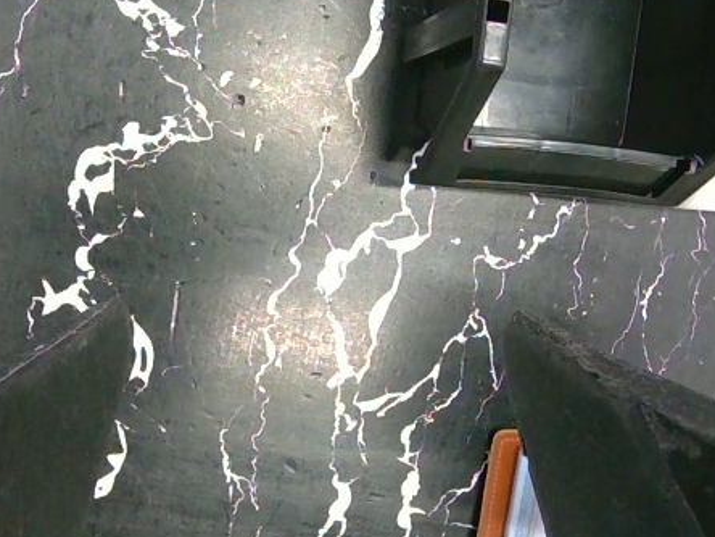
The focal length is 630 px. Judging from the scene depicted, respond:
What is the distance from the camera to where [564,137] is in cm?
28.9

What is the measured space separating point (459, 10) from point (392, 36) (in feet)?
0.197

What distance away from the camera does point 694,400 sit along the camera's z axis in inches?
3.73

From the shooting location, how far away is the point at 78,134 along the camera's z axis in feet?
0.787

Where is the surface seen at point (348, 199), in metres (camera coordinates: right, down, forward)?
(-0.004, -0.030, 0.271)

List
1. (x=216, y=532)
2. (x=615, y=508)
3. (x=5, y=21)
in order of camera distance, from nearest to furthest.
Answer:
(x=615, y=508) < (x=5, y=21) < (x=216, y=532)

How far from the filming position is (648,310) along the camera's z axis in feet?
1.042

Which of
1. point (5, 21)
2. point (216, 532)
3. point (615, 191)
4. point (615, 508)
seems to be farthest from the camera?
point (216, 532)

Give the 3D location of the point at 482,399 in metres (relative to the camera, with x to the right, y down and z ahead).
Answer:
(0.058, 0.061, 0.304)

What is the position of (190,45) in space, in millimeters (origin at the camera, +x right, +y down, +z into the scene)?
(-66, -88, 244)

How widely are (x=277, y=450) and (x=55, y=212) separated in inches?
5.48

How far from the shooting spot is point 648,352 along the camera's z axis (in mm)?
322

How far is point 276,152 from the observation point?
26.0 centimetres

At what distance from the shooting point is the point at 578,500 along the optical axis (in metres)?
0.110

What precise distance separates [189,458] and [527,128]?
20.8 cm

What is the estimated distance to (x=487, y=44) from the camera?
0.192 metres

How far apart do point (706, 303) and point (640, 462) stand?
27.3 centimetres

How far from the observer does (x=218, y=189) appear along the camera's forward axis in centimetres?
25.7

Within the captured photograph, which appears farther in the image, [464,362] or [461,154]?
[464,362]

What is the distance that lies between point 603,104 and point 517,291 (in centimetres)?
9.3

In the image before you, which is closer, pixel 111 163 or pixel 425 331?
pixel 111 163

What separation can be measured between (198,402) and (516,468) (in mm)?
152
